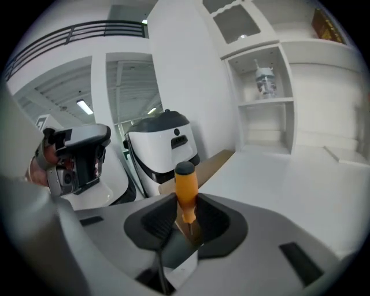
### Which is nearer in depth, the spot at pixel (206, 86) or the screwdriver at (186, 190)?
the screwdriver at (186, 190)

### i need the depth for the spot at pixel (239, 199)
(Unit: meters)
~0.196 m

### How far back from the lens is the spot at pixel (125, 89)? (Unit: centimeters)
~214.6 cm

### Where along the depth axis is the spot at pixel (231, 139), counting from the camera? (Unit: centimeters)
~66.7 cm

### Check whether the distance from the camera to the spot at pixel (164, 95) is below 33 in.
no

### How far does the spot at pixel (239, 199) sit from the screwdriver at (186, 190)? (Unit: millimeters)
~195 mm

